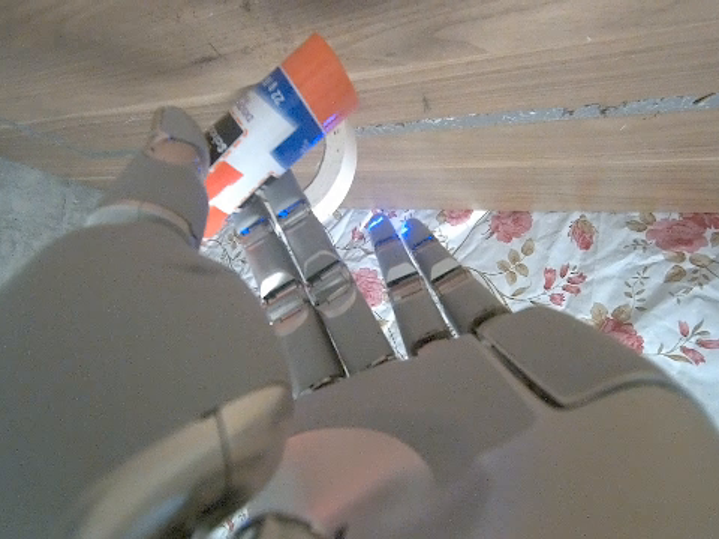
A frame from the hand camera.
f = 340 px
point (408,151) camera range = 37.2 centimetres
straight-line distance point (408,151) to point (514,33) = 17.4 centimetres
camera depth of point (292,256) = 12.9 centimetres
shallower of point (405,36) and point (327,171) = Point (405,36)
